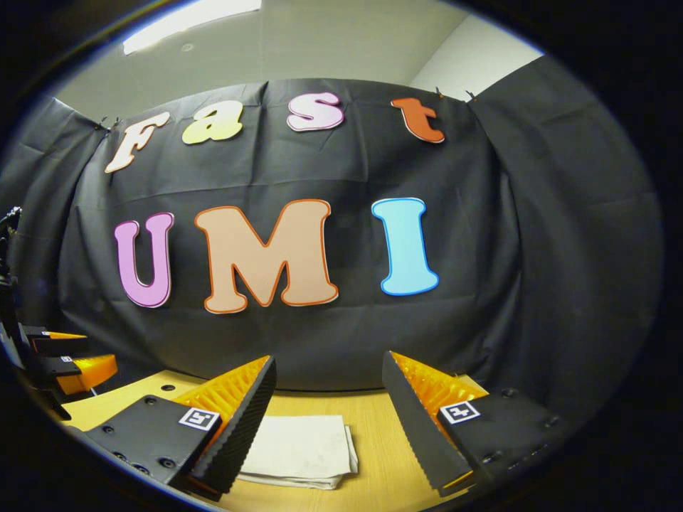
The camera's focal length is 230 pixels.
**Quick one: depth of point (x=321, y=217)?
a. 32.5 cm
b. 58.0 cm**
b

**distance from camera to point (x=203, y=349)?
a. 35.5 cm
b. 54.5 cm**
b

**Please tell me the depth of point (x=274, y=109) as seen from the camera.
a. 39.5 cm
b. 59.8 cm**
b

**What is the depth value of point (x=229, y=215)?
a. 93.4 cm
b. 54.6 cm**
b

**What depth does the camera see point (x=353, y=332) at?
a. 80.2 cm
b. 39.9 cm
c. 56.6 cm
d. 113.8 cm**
c

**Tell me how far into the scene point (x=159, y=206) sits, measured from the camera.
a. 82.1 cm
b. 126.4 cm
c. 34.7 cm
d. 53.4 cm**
d

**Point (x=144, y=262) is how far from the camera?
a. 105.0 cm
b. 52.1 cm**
b

